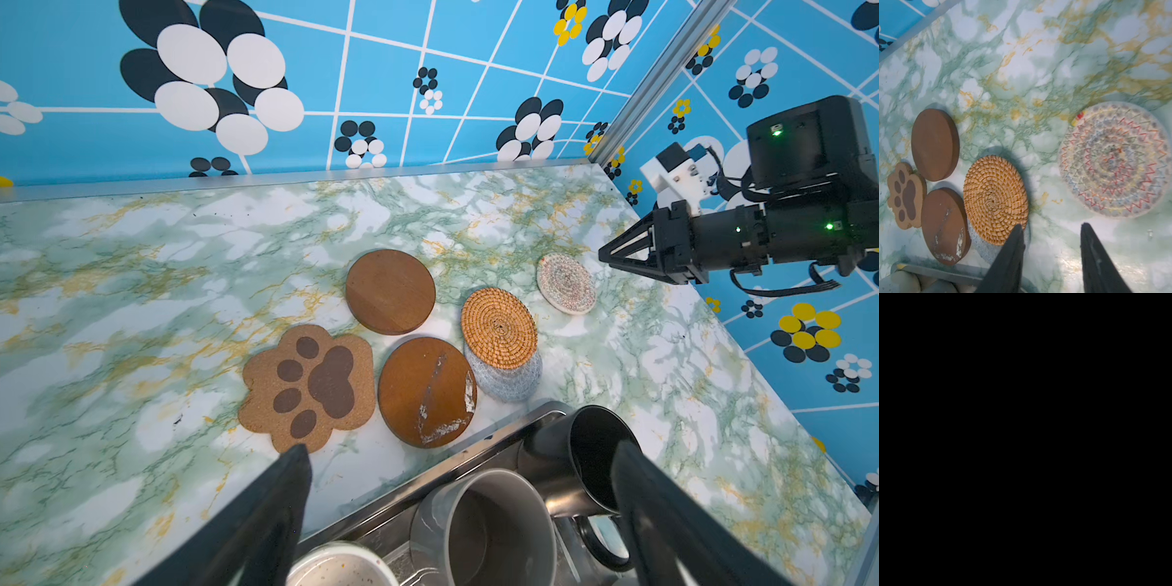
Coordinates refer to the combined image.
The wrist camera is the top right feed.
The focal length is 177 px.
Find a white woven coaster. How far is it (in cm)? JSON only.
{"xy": [1116, 159], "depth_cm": 17.1}
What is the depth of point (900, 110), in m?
0.341
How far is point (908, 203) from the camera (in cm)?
32.5
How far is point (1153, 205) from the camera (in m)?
0.155
